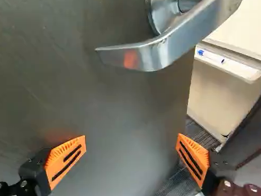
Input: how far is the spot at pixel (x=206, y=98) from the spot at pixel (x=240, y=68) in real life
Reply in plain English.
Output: I'd say 457 millimetres.
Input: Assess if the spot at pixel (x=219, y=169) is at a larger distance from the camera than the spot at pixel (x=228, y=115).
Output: no
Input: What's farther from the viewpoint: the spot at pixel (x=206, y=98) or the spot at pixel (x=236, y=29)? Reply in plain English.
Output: The spot at pixel (x=206, y=98) is deeper.
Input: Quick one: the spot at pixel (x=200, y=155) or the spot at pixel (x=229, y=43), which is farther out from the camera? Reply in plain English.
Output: The spot at pixel (x=229, y=43) is further.
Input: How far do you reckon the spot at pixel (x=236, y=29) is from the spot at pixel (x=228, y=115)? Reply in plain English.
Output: Around 548 millimetres.
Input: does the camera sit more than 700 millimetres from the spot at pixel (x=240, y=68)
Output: no
